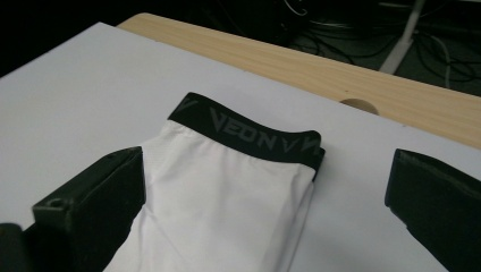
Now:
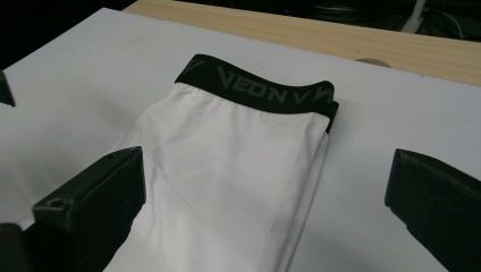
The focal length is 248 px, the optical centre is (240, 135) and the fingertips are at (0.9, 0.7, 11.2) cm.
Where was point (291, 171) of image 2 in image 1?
[277, 220]
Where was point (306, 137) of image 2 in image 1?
[292, 188]
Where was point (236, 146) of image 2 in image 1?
[225, 191]
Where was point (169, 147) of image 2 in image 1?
[159, 187]
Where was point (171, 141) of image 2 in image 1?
[162, 180]
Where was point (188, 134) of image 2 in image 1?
[179, 174]
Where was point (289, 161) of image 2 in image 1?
[275, 210]
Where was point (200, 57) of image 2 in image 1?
[193, 96]
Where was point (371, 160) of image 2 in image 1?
[356, 206]
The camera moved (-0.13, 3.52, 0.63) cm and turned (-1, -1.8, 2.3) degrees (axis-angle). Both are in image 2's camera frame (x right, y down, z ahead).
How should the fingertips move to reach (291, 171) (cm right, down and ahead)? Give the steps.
In image 1: (277, 220)
Lens distortion: small
Corrected for the turn = (277, 220) rotated by (1, 1.8, -2.3) degrees = (288, 214)
Parallax in y = 214 − 171 = 43 px
Pixels from centre = 214 − 135 = 79 px
Depth = (focal length × move down − pixels from centre × move ahead) / parallax = (248 × 3.52 − 79 × 0.63) / 43 = (872.96 − 49.77) / 43 = 823.19 / 43 = 19.1 cm
Right of the camera = (x − centre x) × depth / focal length = (291 − 240) × 19.1 / 248 = 3.9 cm
Down from the camera = (y − centre y) × depth / focal length = (171 − 135) × 19.1 / 248 = 2.8 cm
Offset = (right, down, depth) − fingertips = (3.9, 2.8, 19.1) − (0.9, 0.7, 11.2) = (3.0, 2.1, 7.9) cm
Between the fingers? no
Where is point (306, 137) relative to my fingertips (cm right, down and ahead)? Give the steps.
In image 1: (292, 188)
Lens distortion: small
Corrected for the turn = (292, 188) rotated by (1, 1.8, -2.3) degrees = (302, 182)
Parallax in y = 182 − 137 = 45 px
Pixels from centre = 182 − 135 = 47 px
Depth = (focal length × move down − pixels from centre × move ahead) / parallax = (248 × 3.52 − 47 × 0.63) / 45 = (872.96 − 29.61) / 45 = 843.35 / 45 = 18.7 cm
Right of the camera = (x − centre x) × depth / focal length = (306 − 240) × 18.7 / 248 = 5.0 cm
Down from the camera = (y − centre y) × depth / focal length = (137 − 135) × 18.7 / 248 = 0.2 cm
Offset = (right, down, depth) − fingertips = (5.0, 0.2, 18.7) − (0.9, 0.7, 11.2) = (4.1, -0.5, 7.5) cm
Between the fingers? no
